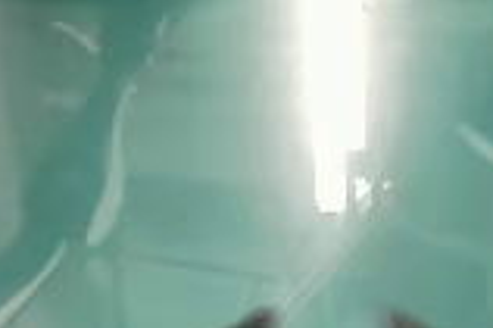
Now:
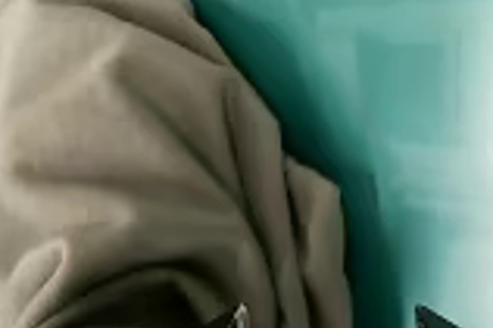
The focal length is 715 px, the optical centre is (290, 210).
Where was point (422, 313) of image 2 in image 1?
on the gripper
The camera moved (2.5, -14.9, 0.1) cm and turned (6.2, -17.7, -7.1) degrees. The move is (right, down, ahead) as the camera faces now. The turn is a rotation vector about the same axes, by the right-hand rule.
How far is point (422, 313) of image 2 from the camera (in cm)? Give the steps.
Same point in image 1: it moves with the camera, so can't triangulate
Depth by eye ≈ 18.8 cm
